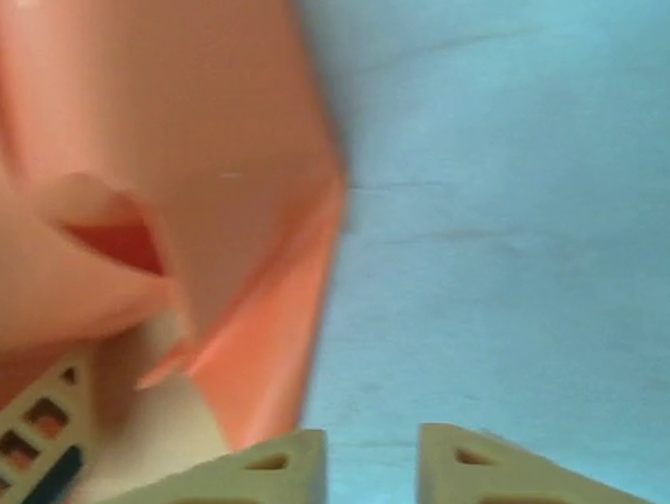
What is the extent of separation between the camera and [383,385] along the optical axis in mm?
161

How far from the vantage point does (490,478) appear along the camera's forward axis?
0.248ft

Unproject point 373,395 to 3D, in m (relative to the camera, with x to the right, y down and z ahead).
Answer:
(0.010, 0.035, 0.162)

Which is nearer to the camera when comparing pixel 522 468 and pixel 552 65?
pixel 522 468

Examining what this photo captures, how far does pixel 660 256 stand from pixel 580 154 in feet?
0.084

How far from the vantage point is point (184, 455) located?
0.669ft

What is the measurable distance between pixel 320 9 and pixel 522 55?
62 mm

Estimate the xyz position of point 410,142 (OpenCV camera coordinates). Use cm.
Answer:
(1.8, -2.6, 15.5)

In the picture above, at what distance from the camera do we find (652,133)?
119 millimetres

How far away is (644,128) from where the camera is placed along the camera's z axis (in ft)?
0.393

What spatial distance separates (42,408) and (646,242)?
16.4 cm

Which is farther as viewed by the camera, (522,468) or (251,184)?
(251,184)

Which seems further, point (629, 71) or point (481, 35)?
point (481, 35)

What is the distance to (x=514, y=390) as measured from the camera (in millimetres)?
138

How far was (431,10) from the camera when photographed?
0.494 feet

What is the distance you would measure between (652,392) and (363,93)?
3.76 inches

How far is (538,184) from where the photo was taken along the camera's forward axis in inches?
5.27

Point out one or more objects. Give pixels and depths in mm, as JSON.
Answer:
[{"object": "paper", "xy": [94, 78], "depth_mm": 125}]
